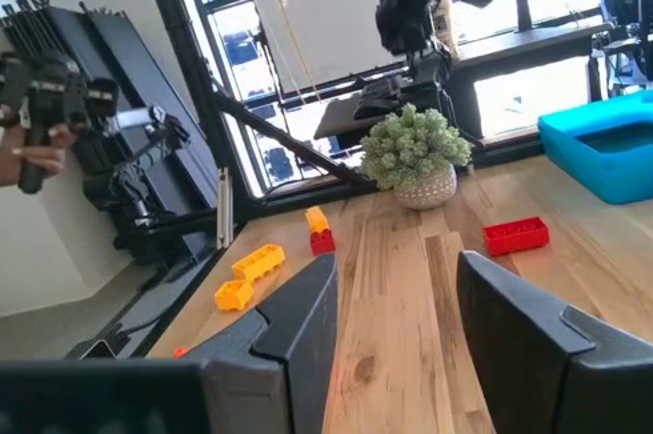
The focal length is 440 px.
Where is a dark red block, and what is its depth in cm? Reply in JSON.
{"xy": [515, 236], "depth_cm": 46.4}
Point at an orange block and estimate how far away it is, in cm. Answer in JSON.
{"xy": [256, 265], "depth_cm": 55.5}
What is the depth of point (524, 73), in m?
1.101
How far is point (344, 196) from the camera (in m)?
0.771
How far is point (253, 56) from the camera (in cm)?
327.1
